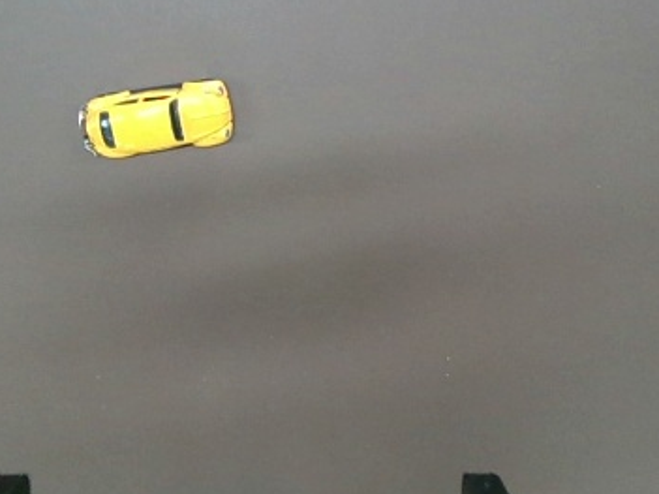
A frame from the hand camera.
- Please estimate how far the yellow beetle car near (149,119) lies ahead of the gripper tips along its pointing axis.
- It's 35.8 cm.
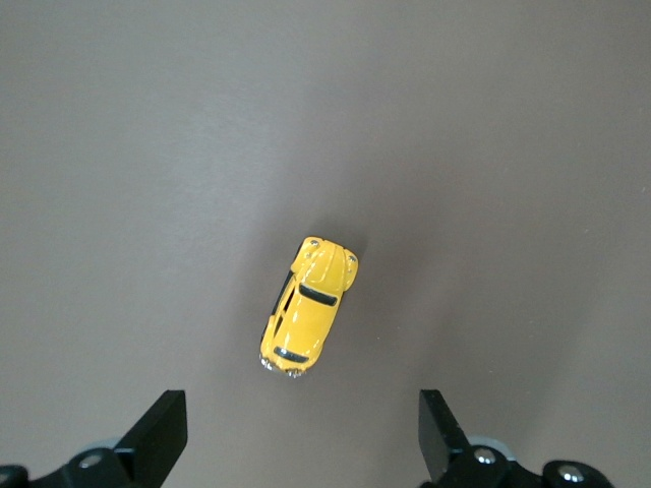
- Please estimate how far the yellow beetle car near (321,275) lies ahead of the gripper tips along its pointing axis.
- It's 12.4 cm.
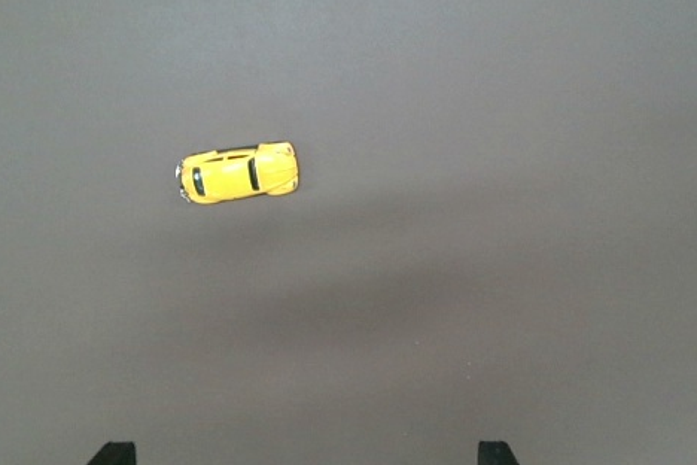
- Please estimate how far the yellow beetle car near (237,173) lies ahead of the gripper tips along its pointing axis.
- It's 35.8 cm.
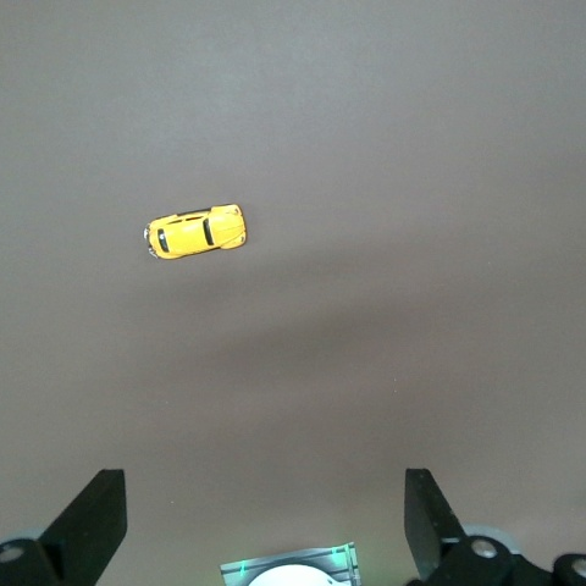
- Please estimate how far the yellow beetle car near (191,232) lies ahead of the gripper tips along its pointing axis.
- It's 35.2 cm.
